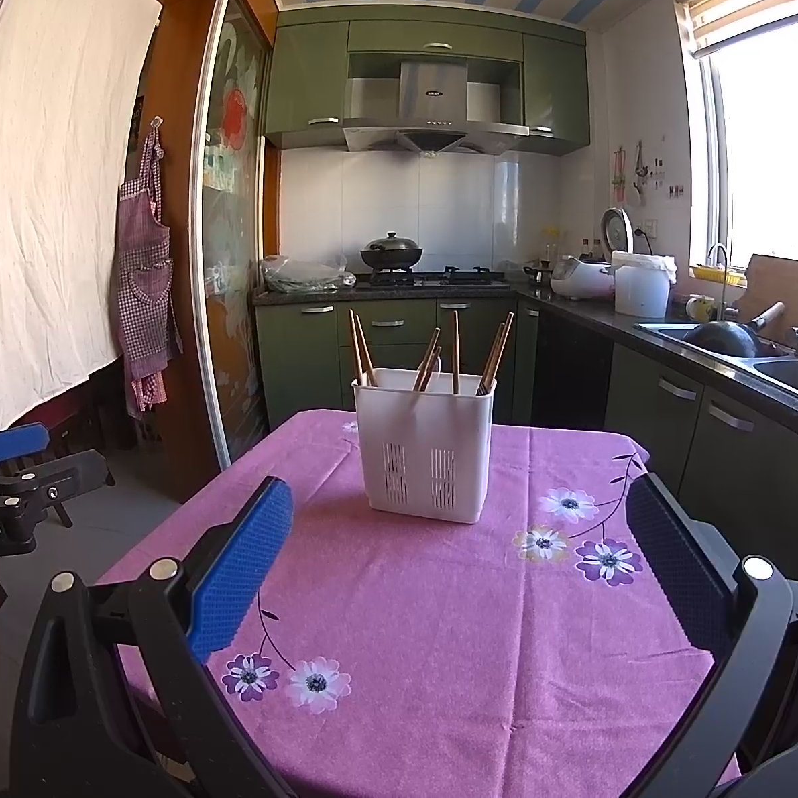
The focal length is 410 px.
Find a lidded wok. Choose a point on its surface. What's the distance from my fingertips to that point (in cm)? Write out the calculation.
Where the fingertips would meet: at (457, 482), depth: about 12.9 cm
Lidded wok: at (390, 252), depth: about 197.6 cm
Forward = object depth - fingertip depth = 197.6 - 12.9 = 184.7 cm
Right of the fingertips: about -31.5 cm
Down from the fingertips: about -61.1 cm
Total distance = sqrt(forward^2 + right^2 + down^2) = sqrt(184.7^2 + (-31.5)^2 + (-61.1)^2) = 197.1 cm
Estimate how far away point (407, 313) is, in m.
1.930
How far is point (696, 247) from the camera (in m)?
1.464
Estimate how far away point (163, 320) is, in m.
1.191
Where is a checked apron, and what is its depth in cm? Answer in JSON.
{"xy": [143, 288], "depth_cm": 109.5}
